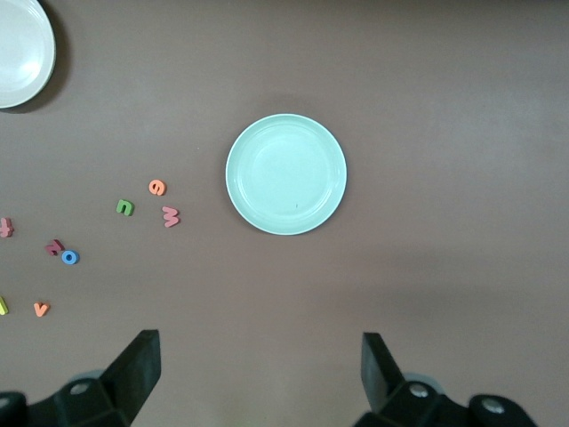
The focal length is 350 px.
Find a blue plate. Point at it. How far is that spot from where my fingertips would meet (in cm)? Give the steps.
Where the fingertips would meet: at (264, 340), depth ≈ 16.4 cm
Blue plate: at (285, 169), depth ≈ 58.6 cm
Ahead = object depth - fingertip depth = 58.6 - 16.4 = 42.2 cm
Right of the fingertips ≈ 0.9 cm
Down from the fingertips ≈ -13.7 cm
Distance = sqrt(ahead^2 + right^2 + down^2) = sqrt(42.2^2 + 0.9^2 + (-13.7)^2) = 44.4 cm
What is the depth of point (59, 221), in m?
0.599
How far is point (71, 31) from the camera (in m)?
0.554
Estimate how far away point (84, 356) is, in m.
0.636
